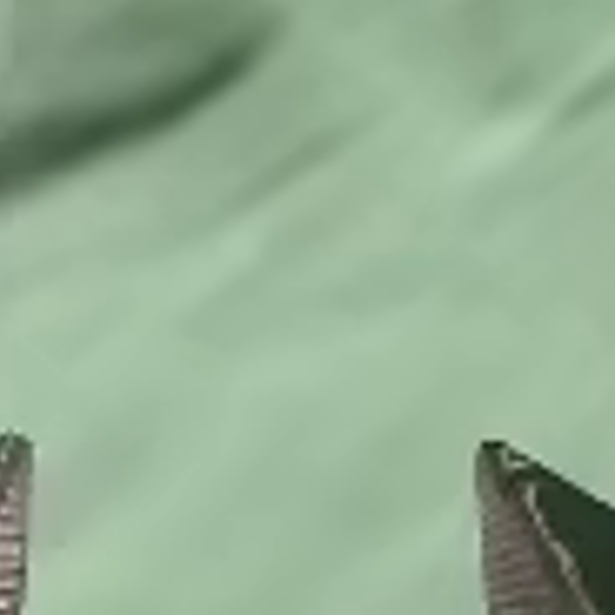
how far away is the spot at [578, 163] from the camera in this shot 25.4 centimeters
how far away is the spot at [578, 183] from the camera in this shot 25.6 centimeters
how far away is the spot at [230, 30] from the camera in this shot 22.3 centimeters
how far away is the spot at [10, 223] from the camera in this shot 23.5 centimeters
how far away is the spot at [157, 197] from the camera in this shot 23.9 centimeters
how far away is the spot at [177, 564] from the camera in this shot 29.3 centimeters
